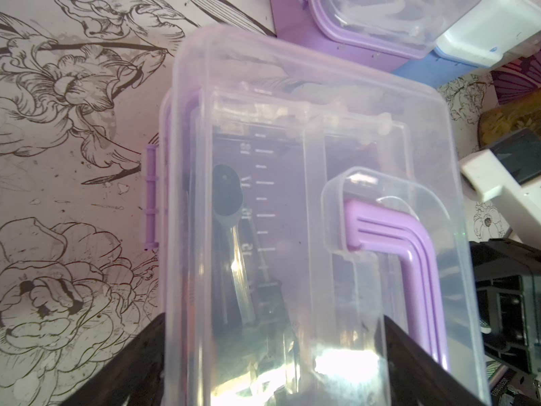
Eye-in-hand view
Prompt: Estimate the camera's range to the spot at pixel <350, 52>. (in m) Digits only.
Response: 0.213

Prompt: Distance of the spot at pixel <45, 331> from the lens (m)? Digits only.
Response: 0.144

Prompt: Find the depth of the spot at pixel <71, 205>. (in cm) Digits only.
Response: 15.7

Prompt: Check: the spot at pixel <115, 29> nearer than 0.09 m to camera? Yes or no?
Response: No

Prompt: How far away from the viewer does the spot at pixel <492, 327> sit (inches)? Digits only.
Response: 6.4

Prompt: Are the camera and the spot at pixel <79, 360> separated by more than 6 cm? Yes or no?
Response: Yes

